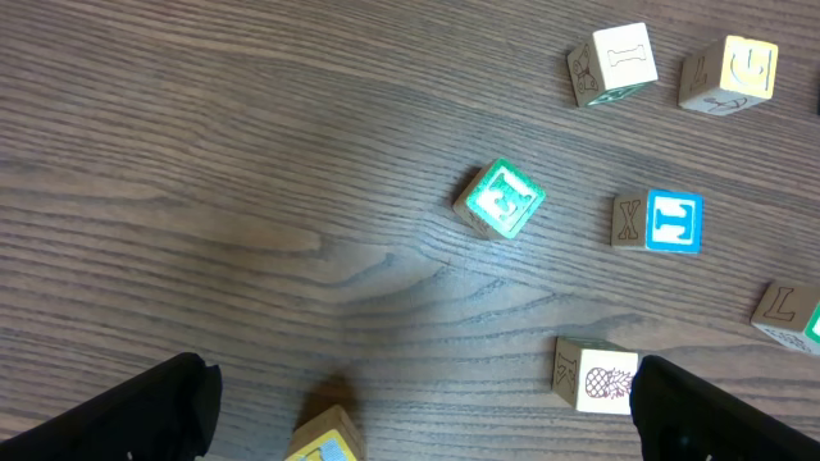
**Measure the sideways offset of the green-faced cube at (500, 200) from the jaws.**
Roughly 43 mm to the right.

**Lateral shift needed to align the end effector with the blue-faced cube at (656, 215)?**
Probably 125 mm to the right.

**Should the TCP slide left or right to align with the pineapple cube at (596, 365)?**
Confirmed: right.

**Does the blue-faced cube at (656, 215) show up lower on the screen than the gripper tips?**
No.

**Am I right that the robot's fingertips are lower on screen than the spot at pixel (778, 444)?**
No.

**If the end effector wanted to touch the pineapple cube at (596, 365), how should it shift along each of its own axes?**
Shift 91 mm to the right, 76 mm down and 83 mm forward.

